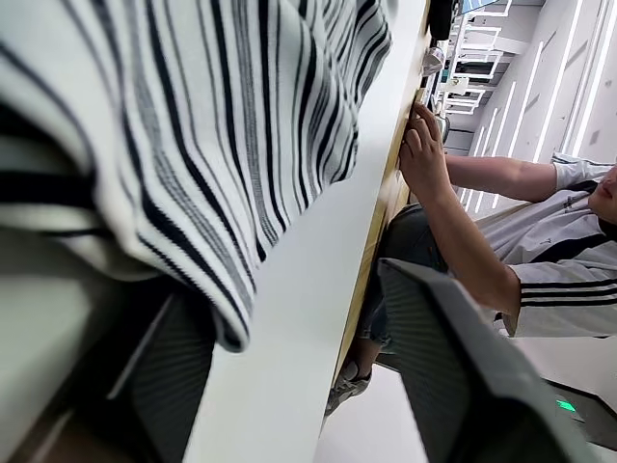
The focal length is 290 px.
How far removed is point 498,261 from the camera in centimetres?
61.5

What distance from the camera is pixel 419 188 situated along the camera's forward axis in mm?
590

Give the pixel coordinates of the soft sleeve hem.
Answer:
[228,307]

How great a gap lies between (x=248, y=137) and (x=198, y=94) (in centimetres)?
2.2

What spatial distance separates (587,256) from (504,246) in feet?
0.59

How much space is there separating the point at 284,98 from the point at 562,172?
992mm

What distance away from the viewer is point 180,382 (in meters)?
0.07

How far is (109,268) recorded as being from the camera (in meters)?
0.07

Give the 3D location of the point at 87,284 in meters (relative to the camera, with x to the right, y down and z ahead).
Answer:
(-0.048, 0.008, 0.065)

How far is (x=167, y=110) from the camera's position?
68 millimetres

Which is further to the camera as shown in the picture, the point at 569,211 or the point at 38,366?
the point at 569,211

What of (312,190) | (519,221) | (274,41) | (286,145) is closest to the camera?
(274,41)

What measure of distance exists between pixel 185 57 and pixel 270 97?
35mm

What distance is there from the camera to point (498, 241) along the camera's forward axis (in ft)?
2.64

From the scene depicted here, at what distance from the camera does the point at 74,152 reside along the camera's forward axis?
2.11 inches

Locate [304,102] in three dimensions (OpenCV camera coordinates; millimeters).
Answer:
(-1, -58, 116)

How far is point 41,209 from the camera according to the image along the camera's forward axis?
0.170ft

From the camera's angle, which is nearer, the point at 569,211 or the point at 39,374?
the point at 39,374
